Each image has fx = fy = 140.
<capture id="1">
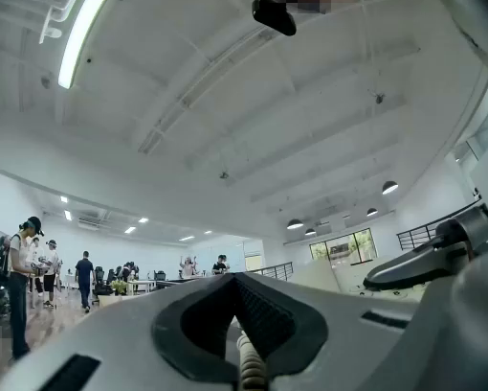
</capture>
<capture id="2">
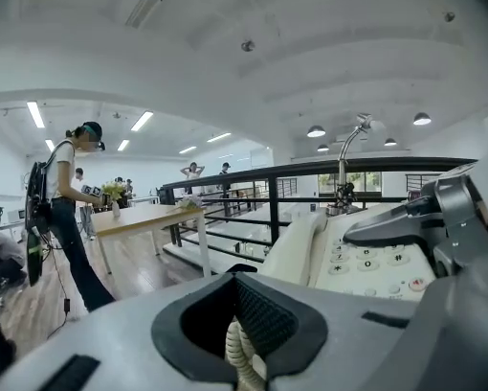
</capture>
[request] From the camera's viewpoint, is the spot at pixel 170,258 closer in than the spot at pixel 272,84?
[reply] yes
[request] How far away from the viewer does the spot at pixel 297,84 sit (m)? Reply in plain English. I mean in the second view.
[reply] The spot at pixel 297,84 is at a depth of 3.62 m.
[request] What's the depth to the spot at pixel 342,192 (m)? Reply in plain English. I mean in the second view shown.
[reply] The depth of the spot at pixel 342,192 is 0.60 m.
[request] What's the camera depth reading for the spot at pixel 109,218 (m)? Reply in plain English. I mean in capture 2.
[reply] From the lens, the spot at pixel 109,218 is about 0.90 m away.
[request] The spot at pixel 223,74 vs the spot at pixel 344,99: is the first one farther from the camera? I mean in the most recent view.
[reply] no
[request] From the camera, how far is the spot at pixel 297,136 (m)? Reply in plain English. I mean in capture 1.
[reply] The spot at pixel 297,136 is at a depth of 3.43 m.
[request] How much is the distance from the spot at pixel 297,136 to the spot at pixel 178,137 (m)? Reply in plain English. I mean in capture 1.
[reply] A straight line from the spot at pixel 297,136 to the spot at pixel 178,137 would be 2.82 m long.
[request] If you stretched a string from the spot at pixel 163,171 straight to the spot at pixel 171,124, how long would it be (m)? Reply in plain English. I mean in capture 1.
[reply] Measured in 3D, the distance from the spot at pixel 163,171 to the spot at pixel 171,124 is 1.13 m.
